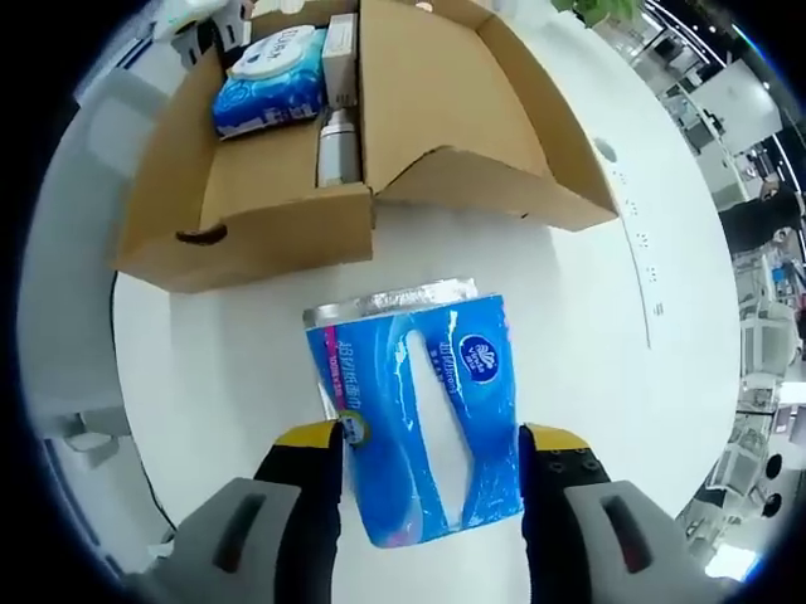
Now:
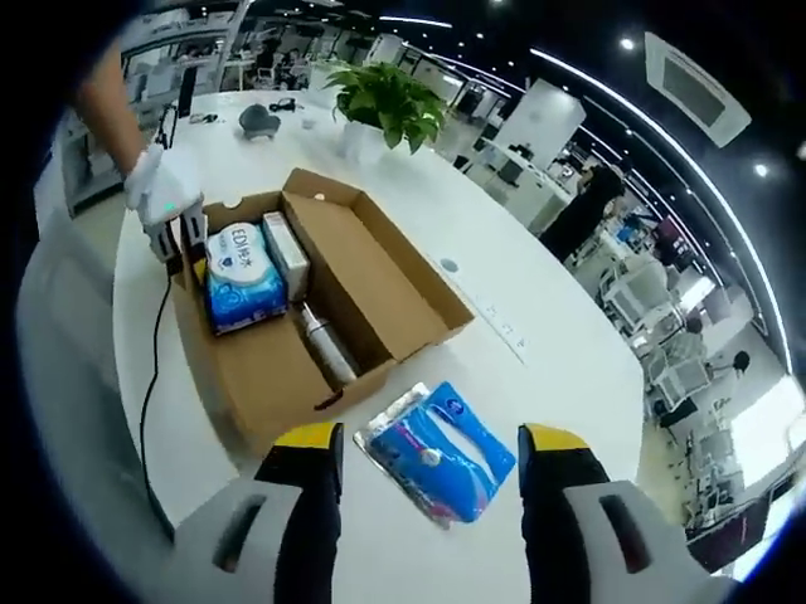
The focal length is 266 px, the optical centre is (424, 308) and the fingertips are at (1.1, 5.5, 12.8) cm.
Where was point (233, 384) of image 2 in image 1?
[211, 193]
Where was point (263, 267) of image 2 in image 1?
[290, 58]
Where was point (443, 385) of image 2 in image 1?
[491, 301]
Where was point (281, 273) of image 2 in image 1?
[322, 69]
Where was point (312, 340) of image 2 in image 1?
[319, 147]
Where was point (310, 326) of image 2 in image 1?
[324, 130]
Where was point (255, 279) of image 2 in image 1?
[270, 71]
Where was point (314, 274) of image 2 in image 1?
[359, 70]
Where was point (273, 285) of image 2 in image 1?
[294, 77]
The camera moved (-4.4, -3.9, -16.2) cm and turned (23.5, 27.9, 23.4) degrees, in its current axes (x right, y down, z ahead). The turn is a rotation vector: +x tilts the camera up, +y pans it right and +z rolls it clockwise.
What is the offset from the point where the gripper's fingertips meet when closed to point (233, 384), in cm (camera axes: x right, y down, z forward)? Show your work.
Same point in image 1: (211, 193)
Lens distortion: too large to triangulate
Depth by eye ~ 22.0 cm
Right of the camera ~ -20.3 cm
Down from the camera ~ 8.1 cm
From the fingertips = (right, down, depth) - fingertips = (-20.3, 8.1, 22.0) - (1.1, 5.5, 12.8) = (-21.4, 2.6, 9.2) cm
Between the fingers? no
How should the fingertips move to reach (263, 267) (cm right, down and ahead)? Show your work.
Same point in image 1: (290, 58)
Lens distortion: too large to triangulate
Depth by eye ~ 25.8 cm
Right of the camera ~ -18.2 cm
Down from the camera ~ -4.6 cm
From the fingertips = (right, down, depth) - fingertips = (-18.2, -4.6, 25.8) - (1.1, 5.5, 12.8) = (-19.3, -10.1, 13.0) cm
Between the fingers? no
